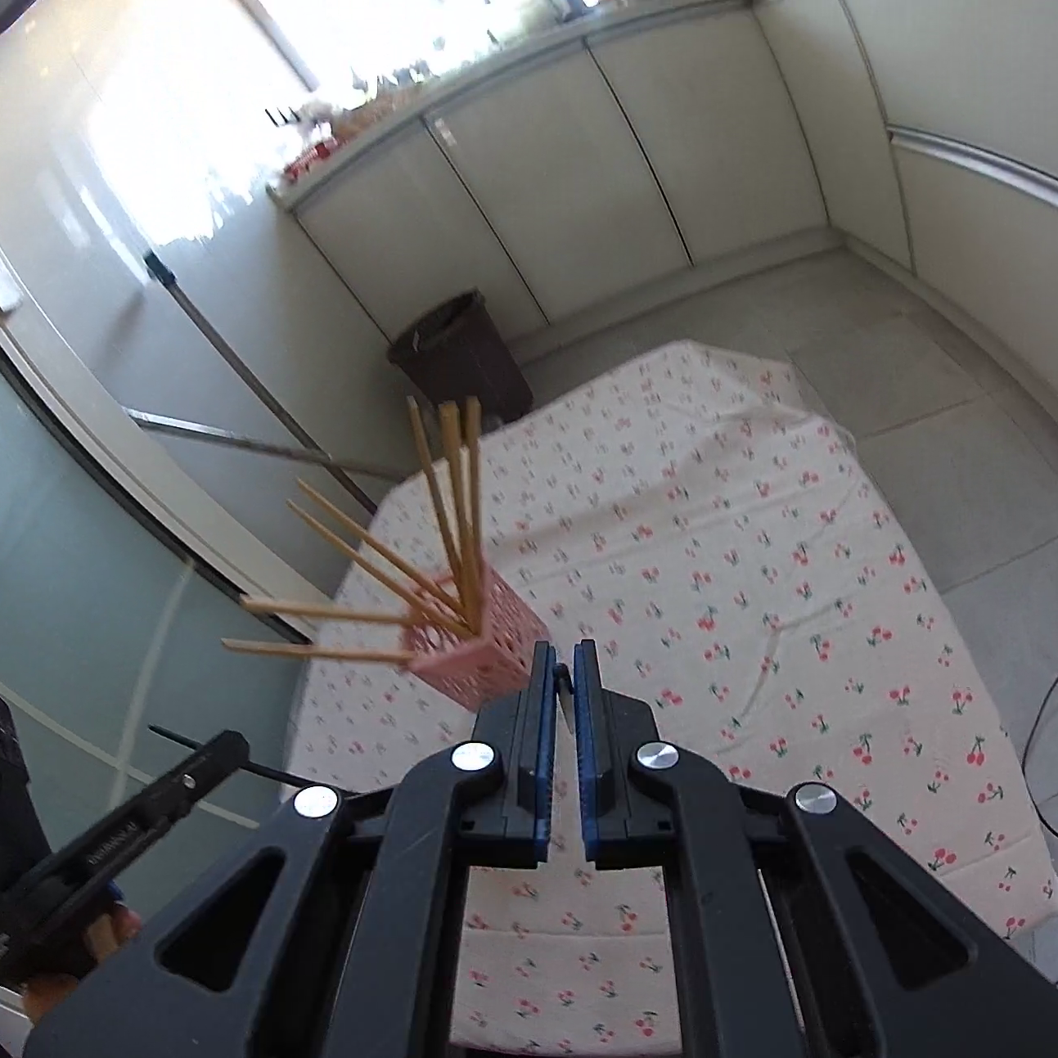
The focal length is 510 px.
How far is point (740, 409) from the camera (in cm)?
45.9
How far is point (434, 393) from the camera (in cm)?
107.2
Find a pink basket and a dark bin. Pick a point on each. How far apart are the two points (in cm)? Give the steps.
Pink basket: at (480, 668), depth ≈ 32.6 cm
Dark bin: at (452, 354), depth ≈ 98.3 cm
Difference across the image ≈ 49.5 cm
Depth difference = 98.3 − 32.6 = 65.7 cm
Distance = √(difference across the image² + depth difference²) = √(49.5² + 65.7²) = 82.3 cm
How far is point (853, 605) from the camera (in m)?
0.301
